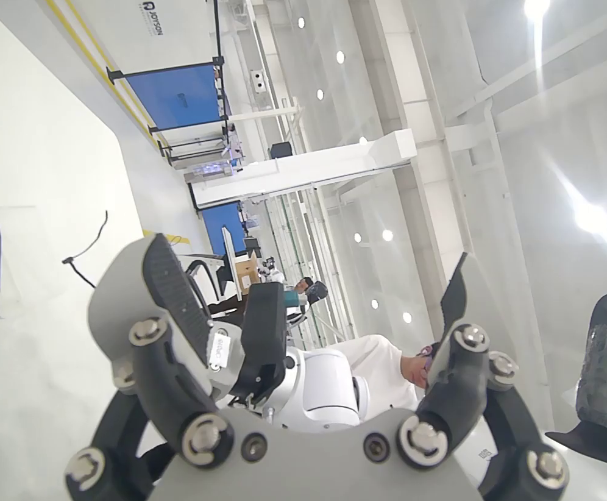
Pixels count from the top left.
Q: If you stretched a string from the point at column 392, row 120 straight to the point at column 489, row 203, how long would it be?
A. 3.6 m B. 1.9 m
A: B
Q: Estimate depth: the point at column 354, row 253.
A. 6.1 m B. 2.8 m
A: A
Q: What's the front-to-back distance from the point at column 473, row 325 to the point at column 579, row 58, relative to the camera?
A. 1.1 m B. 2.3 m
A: B
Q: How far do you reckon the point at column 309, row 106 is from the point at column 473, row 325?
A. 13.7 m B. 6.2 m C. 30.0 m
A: B
